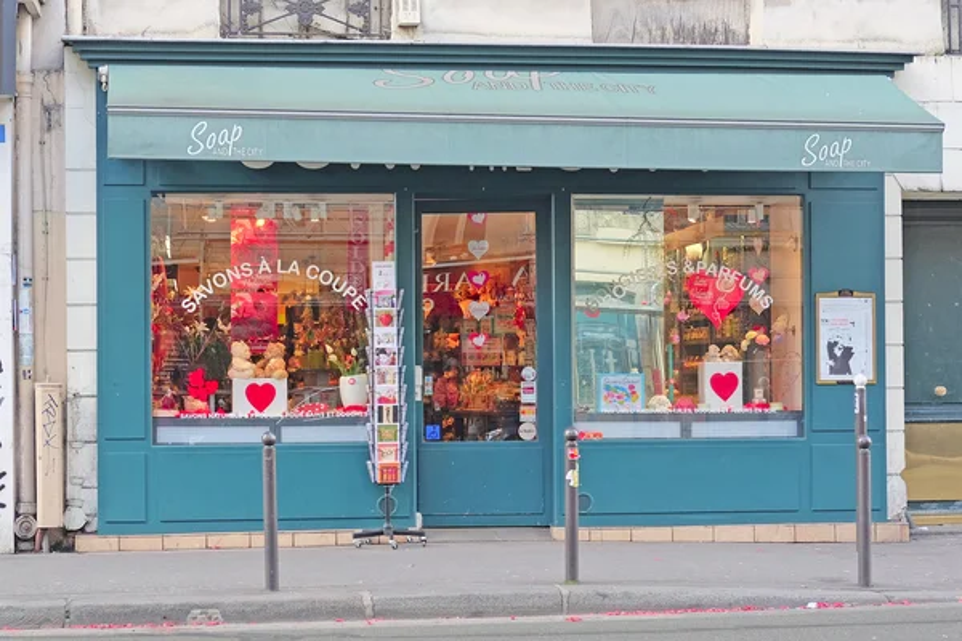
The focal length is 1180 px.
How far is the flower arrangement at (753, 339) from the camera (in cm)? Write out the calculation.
Edges: (740, 344), (770, 338)
Actual size ≈ 26.5 cm
Size in pixels = √((770 − 740)² + (344 − 338)²) = 31 px
Depth = focal length × actual size ÷ size in pixels = 1180 × 26.5 ÷ 31 = 1008.7 cm
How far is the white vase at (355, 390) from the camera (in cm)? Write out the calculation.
Edges: (353, 374), (353, 407)
Actual size ≈ 27.6 cm
Size in pixels = 407 − 374 = 33 px
Depth = focal length × actual size ÷ size in pixels = 1180 × 27.6 ÷ 33 = 986.9 cm
